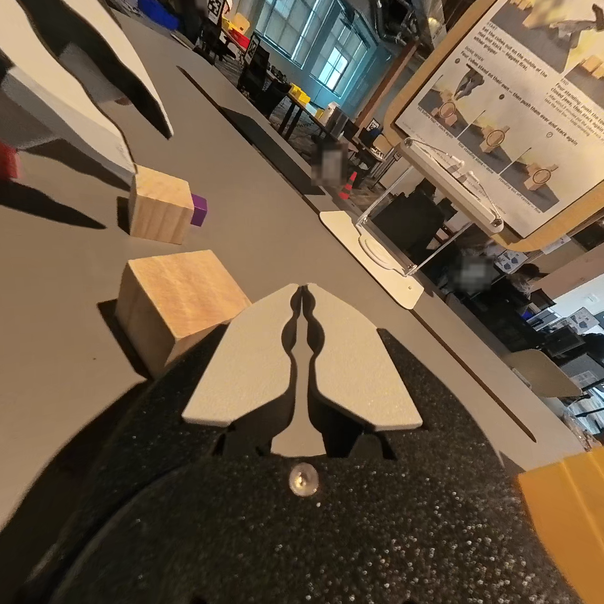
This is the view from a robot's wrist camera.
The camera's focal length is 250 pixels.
**Is the big cube at pixel (179, 300) further away from the camera than the medium cube at pixel (160, 202)?**
no

**Is the point at (183, 368) further away from the camera than the instruction board at pixel (506, 98)?**
no

**Is the point at (406, 312) further away from the camera than the red cube at pixel (8, 163)?**
yes

**Is the point at (64, 291) further away from the camera than the point at (588, 27)?**
no

**Is the point at (299, 293) further away from the camera than the point at (569, 344)?**
no

**What's the distance from my viewpoint to the point at (383, 13)?**
The camera is 494.6 cm from the point at (383, 13).

